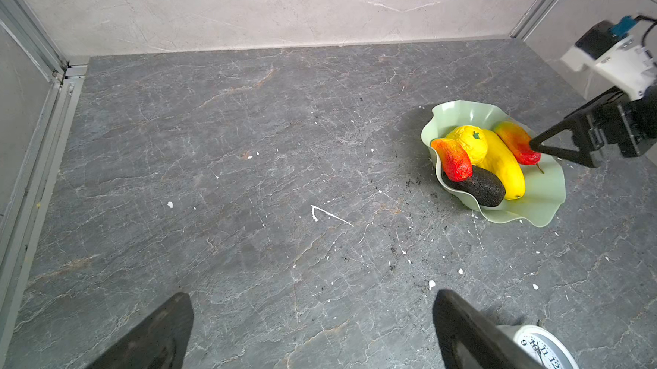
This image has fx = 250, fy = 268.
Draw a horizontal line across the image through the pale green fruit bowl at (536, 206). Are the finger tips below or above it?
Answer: below
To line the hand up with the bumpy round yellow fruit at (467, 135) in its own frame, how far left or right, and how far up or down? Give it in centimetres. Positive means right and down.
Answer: (25.7, 5.5)
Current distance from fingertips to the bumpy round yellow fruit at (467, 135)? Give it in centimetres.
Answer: 42.0
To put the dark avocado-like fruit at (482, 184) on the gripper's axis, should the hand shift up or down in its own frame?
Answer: down
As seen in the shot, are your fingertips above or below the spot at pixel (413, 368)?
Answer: above
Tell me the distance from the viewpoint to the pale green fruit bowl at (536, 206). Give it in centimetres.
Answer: 37.7
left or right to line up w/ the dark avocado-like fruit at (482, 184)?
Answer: right
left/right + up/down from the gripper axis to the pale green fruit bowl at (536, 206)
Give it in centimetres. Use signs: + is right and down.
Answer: (33.8, 13.3)
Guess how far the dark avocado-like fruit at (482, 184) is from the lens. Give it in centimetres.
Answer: 38.8
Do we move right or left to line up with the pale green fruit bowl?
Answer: right
